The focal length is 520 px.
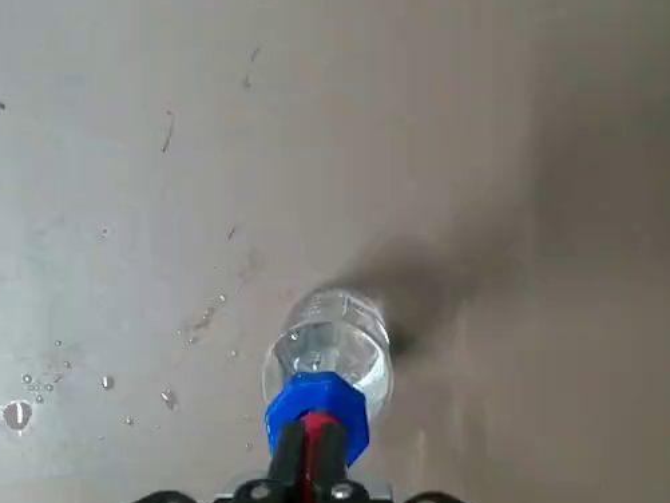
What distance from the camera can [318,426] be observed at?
149 millimetres

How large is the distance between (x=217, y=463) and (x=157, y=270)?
4.49 inches

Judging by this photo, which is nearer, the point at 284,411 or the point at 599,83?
the point at 284,411

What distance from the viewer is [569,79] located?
0.823ft

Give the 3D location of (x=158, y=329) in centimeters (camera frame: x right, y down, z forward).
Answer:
(-9.5, 4.2, 27.9)

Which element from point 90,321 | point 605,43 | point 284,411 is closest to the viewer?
point 284,411

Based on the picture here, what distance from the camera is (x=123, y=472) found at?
29.3 centimetres

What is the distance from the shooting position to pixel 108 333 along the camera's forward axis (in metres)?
0.280

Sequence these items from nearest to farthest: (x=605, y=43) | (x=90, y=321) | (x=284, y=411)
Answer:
(x=284, y=411)
(x=605, y=43)
(x=90, y=321)

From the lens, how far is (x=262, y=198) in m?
0.266

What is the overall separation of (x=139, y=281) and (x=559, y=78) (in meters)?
0.236

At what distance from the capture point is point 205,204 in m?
0.267

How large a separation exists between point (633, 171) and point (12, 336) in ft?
1.107

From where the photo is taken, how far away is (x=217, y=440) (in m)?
0.287

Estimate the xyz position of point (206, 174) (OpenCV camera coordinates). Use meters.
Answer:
(-0.065, -0.039, 0.265)

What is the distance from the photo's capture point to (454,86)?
0.832 ft

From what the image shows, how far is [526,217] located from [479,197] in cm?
2.6

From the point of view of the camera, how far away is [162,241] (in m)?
0.271

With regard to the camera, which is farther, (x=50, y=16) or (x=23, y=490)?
(x=23, y=490)

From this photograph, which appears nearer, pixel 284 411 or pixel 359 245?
pixel 284 411

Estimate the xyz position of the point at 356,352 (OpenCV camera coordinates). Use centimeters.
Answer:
(0.9, 4.2, 21.6)

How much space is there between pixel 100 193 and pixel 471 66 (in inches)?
7.74

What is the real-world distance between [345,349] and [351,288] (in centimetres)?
6.0
